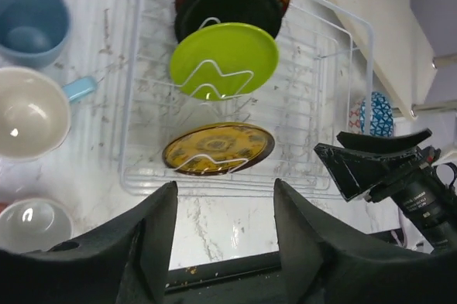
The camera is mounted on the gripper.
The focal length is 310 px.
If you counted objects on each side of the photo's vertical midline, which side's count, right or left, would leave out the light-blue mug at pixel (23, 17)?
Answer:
right
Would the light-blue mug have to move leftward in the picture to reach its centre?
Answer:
no
